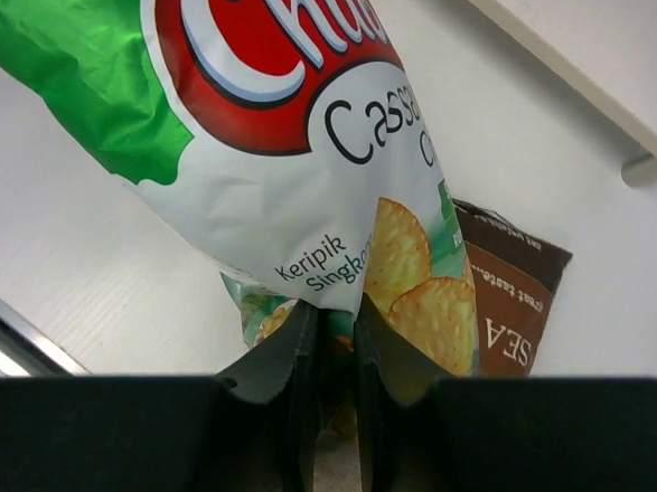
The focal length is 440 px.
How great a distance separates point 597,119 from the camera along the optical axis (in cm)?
38.5

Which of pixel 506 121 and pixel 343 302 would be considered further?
pixel 506 121

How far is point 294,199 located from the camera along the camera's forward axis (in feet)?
0.36

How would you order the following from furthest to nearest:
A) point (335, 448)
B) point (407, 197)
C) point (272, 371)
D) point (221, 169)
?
point (407, 197) > point (335, 448) > point (221, 169) > point (272, 371)

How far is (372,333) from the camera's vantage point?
0.10 metres

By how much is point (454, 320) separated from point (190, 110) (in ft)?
0.37

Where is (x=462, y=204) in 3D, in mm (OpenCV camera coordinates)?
(98, -31, 316)

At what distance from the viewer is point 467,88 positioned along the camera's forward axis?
0.37 meters

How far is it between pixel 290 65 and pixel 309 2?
0.077ft

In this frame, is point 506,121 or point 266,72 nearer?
point 266,72

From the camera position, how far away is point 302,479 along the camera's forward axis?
0.08 meters

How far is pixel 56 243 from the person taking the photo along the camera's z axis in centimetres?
30.9

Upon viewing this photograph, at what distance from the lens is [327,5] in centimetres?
12.6

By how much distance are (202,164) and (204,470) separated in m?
0.08

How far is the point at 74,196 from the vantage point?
0.32 m

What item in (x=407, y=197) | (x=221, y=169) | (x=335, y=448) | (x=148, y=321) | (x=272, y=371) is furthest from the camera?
(x=148, y=321)

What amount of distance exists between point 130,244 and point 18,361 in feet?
0.34

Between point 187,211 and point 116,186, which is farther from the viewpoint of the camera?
point 116,186

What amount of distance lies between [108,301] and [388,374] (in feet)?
0.92

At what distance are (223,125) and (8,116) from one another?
1.009ft

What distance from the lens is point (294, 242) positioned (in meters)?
0.11

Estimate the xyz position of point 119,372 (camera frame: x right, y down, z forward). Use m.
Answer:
(-0.143, 0.087, 0.302)

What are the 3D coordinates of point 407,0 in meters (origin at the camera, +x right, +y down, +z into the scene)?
(0.070, -0.216, 0.380)
